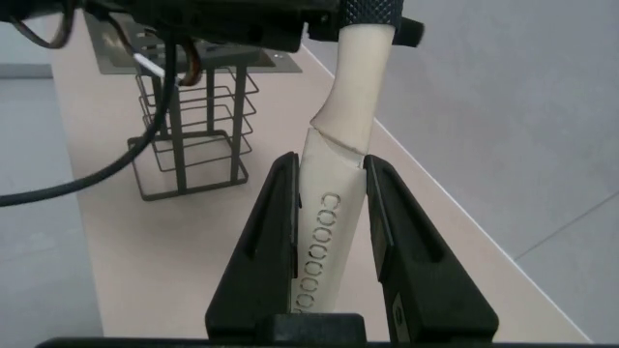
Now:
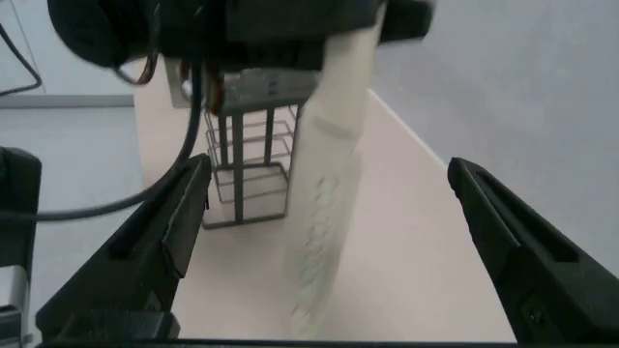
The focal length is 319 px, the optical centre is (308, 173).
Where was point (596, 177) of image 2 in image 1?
[514, 134]
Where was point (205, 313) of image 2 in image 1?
[150, 284]
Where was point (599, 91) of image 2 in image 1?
[517, 54]
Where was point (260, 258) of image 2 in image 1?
[207, 226]
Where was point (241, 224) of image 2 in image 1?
[185, 194]
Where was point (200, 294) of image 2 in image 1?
[144, 266]
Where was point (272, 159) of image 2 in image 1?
[215, 127]
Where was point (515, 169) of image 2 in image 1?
[448, 130]
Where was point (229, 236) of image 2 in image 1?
[172, 206]
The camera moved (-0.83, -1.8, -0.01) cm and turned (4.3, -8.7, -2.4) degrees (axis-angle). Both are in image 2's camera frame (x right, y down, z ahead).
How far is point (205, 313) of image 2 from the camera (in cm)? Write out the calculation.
In image 1: (150, 284)
Lens distortion: small
Without the rotation = (150, 284) rotated by (-4.3, 8.7, 2.4) degrees = (198, 298)
Disparity in y = 298 − 313 = -15 px
Pixels from centre = 298 − 173 = 125 px
Depth = (focal length × move down − pixels from centre × move ahead) ÷ disparity = (319 × (-1.8) − 125 × (-0.01)) ÷ (-15) = (-574.2 − (-1.25)) ÷ (-15) = -572.95 ÷ (-15) = 38.2 cm
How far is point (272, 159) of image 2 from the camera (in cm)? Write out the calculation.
In image 1: (215, 127)
Lens distortion: small
Without the rotation = (215, 127) rotated by (-4.3, 8.7, 2.4) degrees = (268, 150)
Disparity in y = 150 − 159 = -9 px, too small to triangulate
Depth ≈ 60.5 cm
